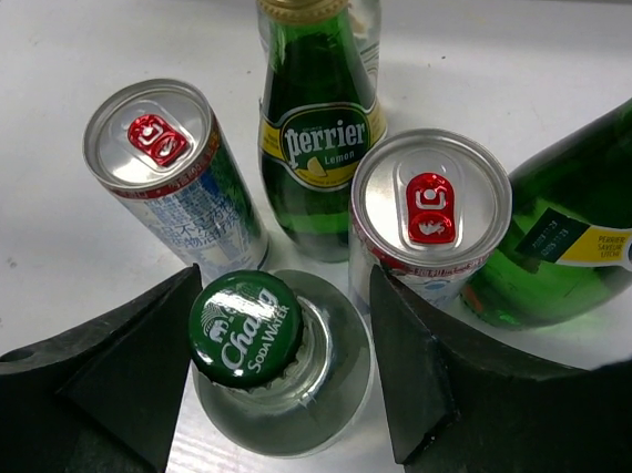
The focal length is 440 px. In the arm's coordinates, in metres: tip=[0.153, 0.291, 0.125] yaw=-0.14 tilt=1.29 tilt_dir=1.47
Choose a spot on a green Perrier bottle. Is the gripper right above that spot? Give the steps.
Green Perrier bottle: at (318, 130)
Going straight down, the gripper lands at: (284, 281)
Gap right in the picture ≈ 0.013 m
Gap up in the picture ≈ 0.056 m
Picture right, in the arm's axes = (cos(yaw), sin(yaw)) = (cos(-0.14), sin(-0.14)) = (0.990, -0.140)
Picture up, in the arm's axes = (-sin(yaw), cos(yaw)) = (0.140, 0.990)
Move = gap right · picture right + gap up · picture up = 0.013 · (0.990, -0.140) + 0.056 · (0.140, 0.990) = (0.021, 0.054) m
Target = tip + move = (0.153, 0.291) + (0.021, 0.054) = (0.174, 0.345) m
Length of the move = √(0.021² + 0.054²) = 0.058 m
Lined up (within 0.02 m)? 0.058 ≥ 0.02, so no
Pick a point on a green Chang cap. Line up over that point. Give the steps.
Green Chang cap: at (260, 335)
Going straight down, the gripper lands at: (284, 281)
Gap right in the picture ≈ 0.004 m
Gap up in the picture ≈ -0.027 m
Picture right, in the arm's axes = (cos(yaw), sin(yaw)) = (cos(-0.14), sin(-0.14)) = (0.990, -0.140)
Picture up, in the arm's axes = (-sin(yaw), cos(yaw)) = (0.140, 0.990)
Move = gap right · picture right + gap up · picture up = 0.004 · (0.990, -0.140) + (-0.027) · (0.140, 0.990) = (0.000, -0.027) m
Target = tip + move = (0.153, 0.291) + (0.000, -0.027) = (0.153, 0.264) m
Length of the move = √(0.000² + (-0.027)²) = 0.027 m
Lined up already (within 0.02 m)? 0.027 ≥ 0.02, so no
